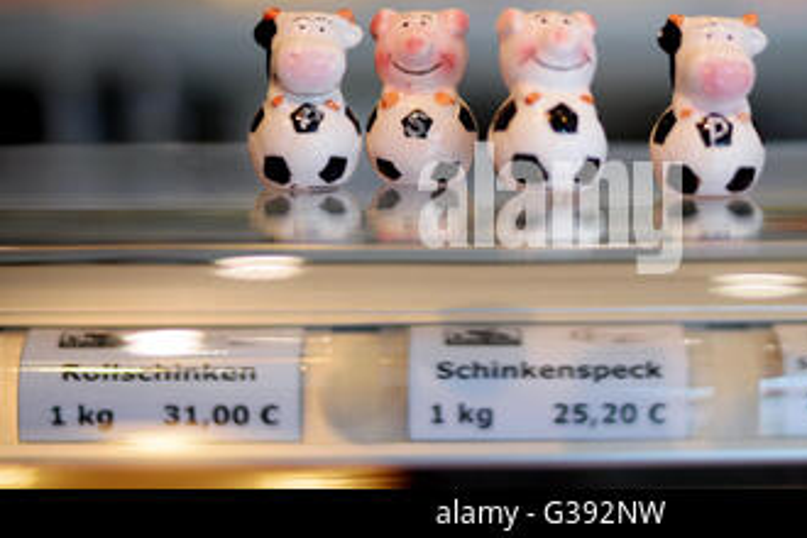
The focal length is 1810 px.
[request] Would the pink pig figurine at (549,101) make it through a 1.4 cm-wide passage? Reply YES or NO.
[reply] NO
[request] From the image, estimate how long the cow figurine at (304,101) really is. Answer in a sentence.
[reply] A ruler laid along the cow figurine at (304,101) would read about 5.2 cm.
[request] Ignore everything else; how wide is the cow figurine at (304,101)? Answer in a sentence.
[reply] The cow figurine at (304,101) is approximately 2.6 cm in width.
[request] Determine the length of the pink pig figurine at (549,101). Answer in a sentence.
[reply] From one end to the other, the pink pig figurine at (549,101) is roughly 5.2 cm.
